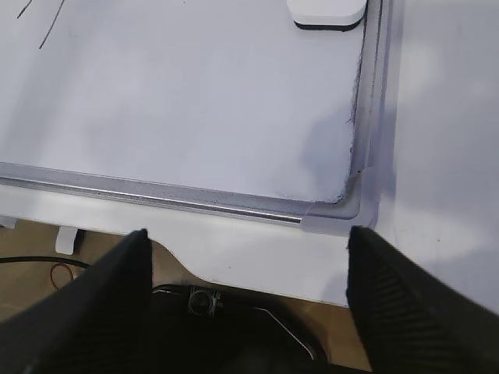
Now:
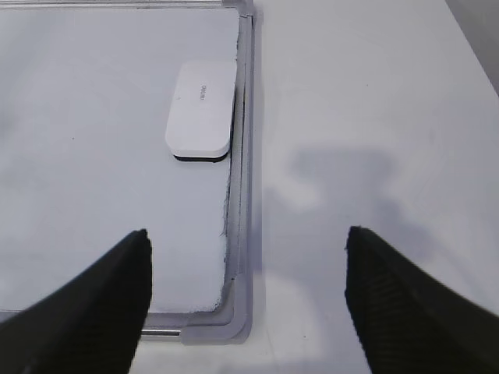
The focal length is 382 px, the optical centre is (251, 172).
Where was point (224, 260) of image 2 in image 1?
[351, 150]
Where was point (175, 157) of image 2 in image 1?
[297, 24]
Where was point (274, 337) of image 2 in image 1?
[403, 236]
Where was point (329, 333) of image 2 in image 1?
[470, 239]
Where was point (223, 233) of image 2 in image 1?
[350, 120]
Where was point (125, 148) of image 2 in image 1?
[241, 15]
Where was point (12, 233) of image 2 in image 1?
[137, 108]
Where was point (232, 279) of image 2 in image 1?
[359, 171]
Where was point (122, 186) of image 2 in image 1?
[238, 61]
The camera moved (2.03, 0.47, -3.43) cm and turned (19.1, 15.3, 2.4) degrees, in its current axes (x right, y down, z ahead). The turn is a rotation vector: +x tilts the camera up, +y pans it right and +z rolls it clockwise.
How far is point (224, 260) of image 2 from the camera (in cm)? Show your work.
In image 1: (351, 150)
Lens distortion: small
With the camera's turn undone = (351, 150) rotated by (-19.1, -15.3, -2.4) degrees = (249, 277)
Disparity in x = 249 − 224 = 25 px
Pixels from centre = 249 − 251 = -2 px
Depth = (focal length × move right − pixels from centre × move ahead) / disparity = (382 × 2.03 − (-2) × (-3.43)) / 25 = (775.46 − 6.86) / 25 = 768.6 / 25 = 30.7 cm
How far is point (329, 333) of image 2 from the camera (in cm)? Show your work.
In image 1: (470, 239)
Lens distortion: small
With the camera's turn undone = (470, 239) rotated by (-19.1, -15.3, -2.4) degrees = (371, 360)
Disparity in x = 371 − 329 = 42 px
Pixels from centre = 371 − 251 = 120 px
Depth = (focal length × move right − pixels from centre × move ahead) / disparity = (382 × 2.03 − 120 × (-3.43)) / 42 = (775.46 − (-411.6)) / 42 = 1187.06 / 42 = 28.3 cm
